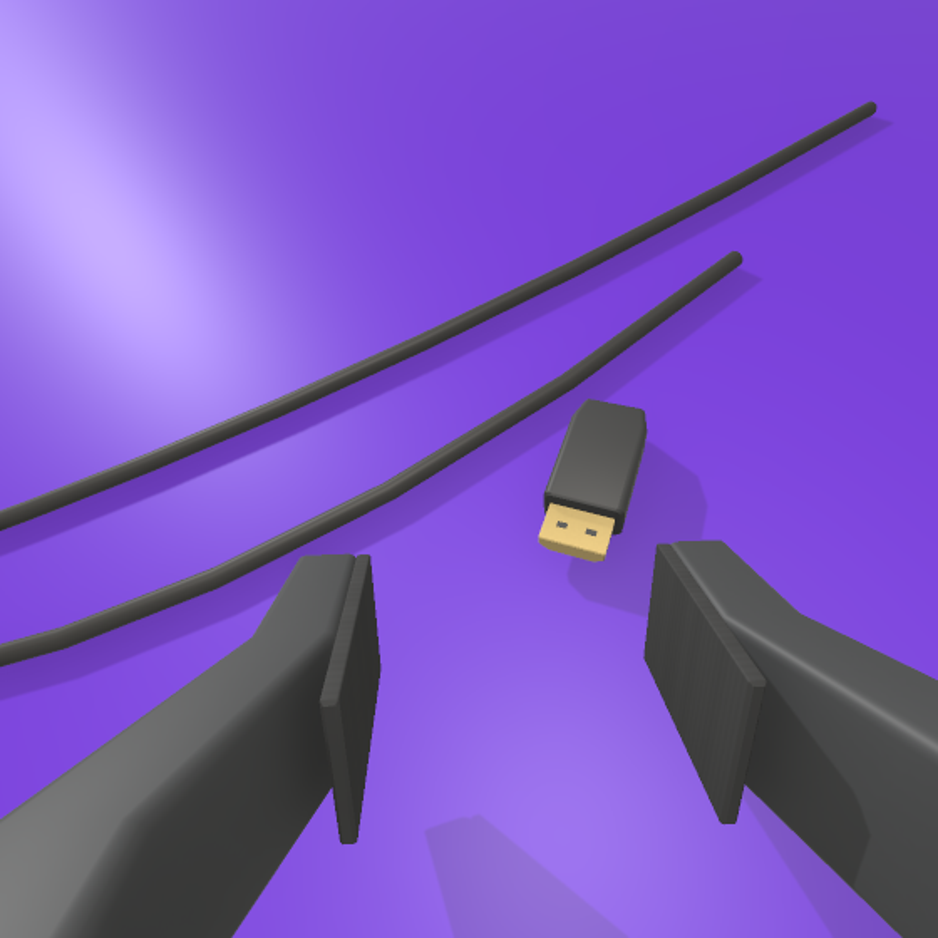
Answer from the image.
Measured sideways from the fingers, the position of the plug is 0.8 inches to the right.
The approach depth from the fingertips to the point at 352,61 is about 11.0 inches.
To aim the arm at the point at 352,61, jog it 2.2 inches to the left and 5.4 inches up.
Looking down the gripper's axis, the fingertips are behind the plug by 1.2 inches.
